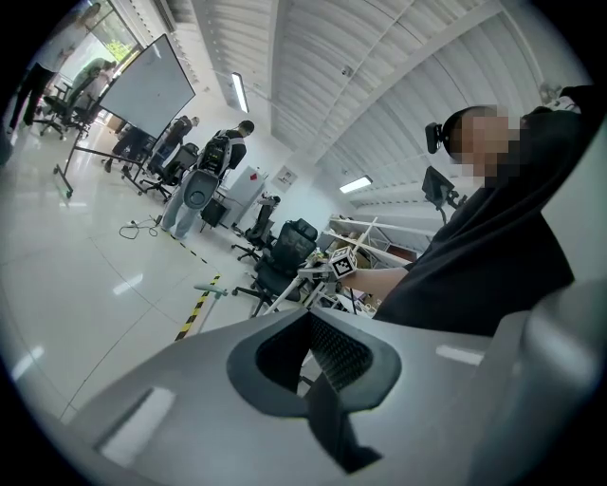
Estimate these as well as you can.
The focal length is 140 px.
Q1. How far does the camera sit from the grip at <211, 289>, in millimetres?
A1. 419 millimetres

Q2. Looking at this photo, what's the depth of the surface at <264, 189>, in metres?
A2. 3.652 metres

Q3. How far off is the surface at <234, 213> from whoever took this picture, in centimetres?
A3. 320.3 centimetres

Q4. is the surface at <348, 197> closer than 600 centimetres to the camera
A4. Yes

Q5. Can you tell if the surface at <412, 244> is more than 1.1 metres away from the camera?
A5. Yes

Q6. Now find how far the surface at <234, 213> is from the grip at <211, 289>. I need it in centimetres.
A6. 321.6 centimetres

